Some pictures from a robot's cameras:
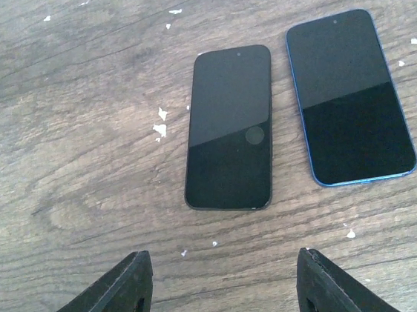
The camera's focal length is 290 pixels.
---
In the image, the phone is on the right.
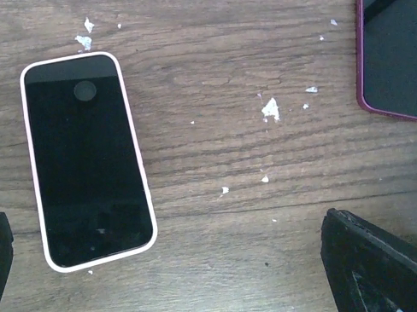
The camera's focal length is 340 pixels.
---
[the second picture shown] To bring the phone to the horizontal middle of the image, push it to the right.
